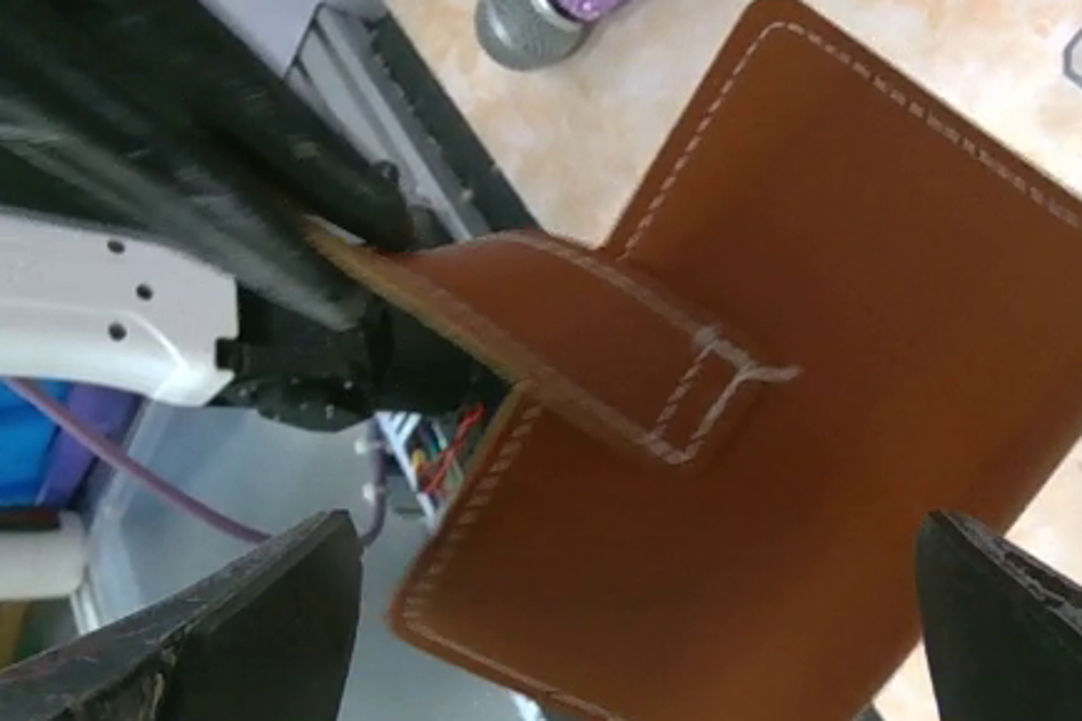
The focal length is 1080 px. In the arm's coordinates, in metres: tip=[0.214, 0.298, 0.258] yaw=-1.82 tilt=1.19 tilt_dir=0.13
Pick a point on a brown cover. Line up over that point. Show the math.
Brown cover: pixel (823, 362)
Going straight down, the gripper lands at: (638, 533)
Gap right in the image ≈ 0.021 m
Gap up in the image ≈ 0.023 m
Image right, in the arm's axes = (cos(yaw), sin(yaw)) = (cos(-1.82), sin(-1.82)) = (-0.247, -0.969)
Image up, in the arm's axes = (-sin(yaw), cos(yaw)) = (0.969, -0.247)
Move = gap right · image right + gap up · image up = 0.021 · (-0.247, -0.969) + 0.023 · (0.969, -0.247) = (0.017, -0.026) m
Target = tip + move = (0.214, 0.298) + (0.017, -0.026) = (0.231, 0.272) m
Length of the move = √(0.017² + (-0.026)²) = 0.031 m
Lined up before the move (within 0.02 m)? 0.031 ≥ 0.02, so no
